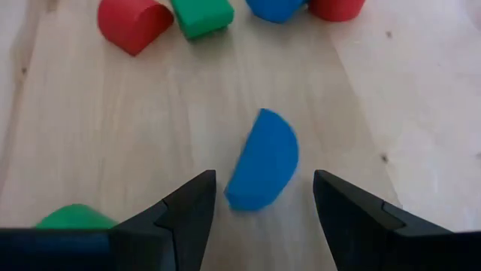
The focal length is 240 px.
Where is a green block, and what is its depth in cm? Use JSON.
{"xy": [204, 15], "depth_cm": 13.6}
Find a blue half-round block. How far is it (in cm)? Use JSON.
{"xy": [254, 178], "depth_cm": 10.3}
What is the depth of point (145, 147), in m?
0.125
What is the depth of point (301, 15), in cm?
16.1
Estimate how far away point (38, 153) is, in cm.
12.5
